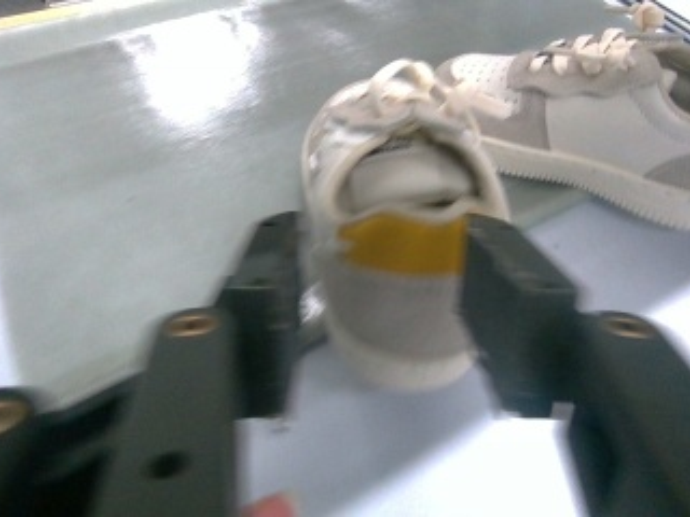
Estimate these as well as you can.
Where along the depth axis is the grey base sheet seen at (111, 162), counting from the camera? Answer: approximately 23.9 cm
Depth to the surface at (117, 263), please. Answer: approximately 20.6 cm
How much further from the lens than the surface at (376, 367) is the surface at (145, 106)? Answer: approximately 10.3 cm
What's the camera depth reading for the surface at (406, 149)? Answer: approximately 14.2 cm
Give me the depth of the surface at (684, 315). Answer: approximately 20.6 cm
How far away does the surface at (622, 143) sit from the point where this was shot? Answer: approximately 20.7 cm
